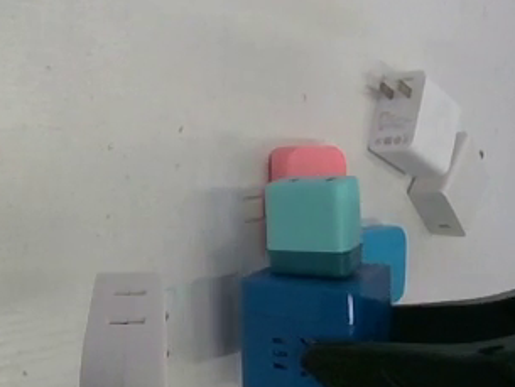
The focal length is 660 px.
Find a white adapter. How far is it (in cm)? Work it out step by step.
Location: (417, 119)
Endpoints: (406, 173), (425, 75)
Apparent span = √((425 − 406)² + (173 − 75)²) = 100 px
Physical span ≈ 6.6 cm
Depth = focal length × physical span / apparent span = 660 × 6.6 / 100 = 43.6 cm
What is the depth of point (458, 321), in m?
0.327
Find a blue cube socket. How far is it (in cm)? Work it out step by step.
Location: (289, 313)
Endpoints: (242, 337), (385, 337)
Apparent span = 385 − 242 = 143 px
Physical span ≈ 7.0 cm
Depth = focal length × physical span / apparent span = 660 × 7.0 / 143 = 32.3 cm
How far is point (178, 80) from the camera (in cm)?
31.9
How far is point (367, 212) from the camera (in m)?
0.446
